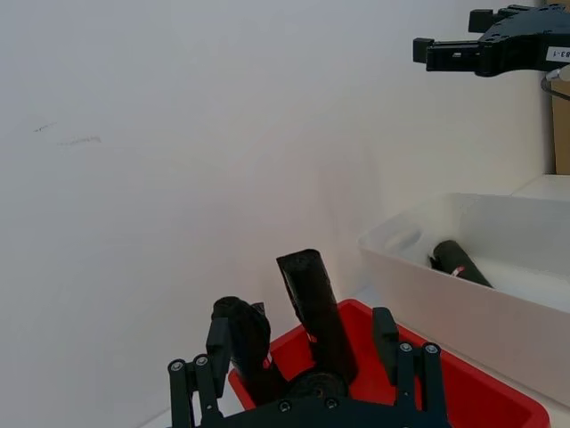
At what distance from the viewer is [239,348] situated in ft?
1.115

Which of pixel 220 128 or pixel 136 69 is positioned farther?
pixel 220 128

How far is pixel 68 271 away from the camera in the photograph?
1.279ft

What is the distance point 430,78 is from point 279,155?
320 millimetres

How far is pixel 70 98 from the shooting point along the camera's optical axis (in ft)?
1.230

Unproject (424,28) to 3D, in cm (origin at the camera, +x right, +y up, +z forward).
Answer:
(23.0, 30.2, 58.2)

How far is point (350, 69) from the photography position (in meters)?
0.527

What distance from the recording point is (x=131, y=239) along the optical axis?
0.417m

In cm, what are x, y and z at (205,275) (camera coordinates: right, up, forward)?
(-10.7, -8.8, 46.3)

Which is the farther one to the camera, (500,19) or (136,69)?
(136,69)

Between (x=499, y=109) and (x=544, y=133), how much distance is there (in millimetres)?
182

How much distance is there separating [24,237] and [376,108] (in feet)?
1.639

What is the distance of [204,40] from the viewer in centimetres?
42.9

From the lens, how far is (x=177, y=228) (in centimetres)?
44.0

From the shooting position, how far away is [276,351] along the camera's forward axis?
0.402 metres

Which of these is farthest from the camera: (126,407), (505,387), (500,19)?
(126,407)

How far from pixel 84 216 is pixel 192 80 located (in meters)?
0.203

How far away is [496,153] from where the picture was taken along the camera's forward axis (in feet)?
2.357

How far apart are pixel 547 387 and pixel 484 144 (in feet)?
1.630

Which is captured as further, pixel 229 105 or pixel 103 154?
pixel 229 105

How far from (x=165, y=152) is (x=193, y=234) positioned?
10.8 cm

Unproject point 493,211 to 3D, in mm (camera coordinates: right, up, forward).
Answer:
(297, -4, 500)

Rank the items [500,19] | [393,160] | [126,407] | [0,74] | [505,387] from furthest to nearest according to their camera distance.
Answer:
[393,160] → [126,407] → [0,74] → [500,19] → [505,387]
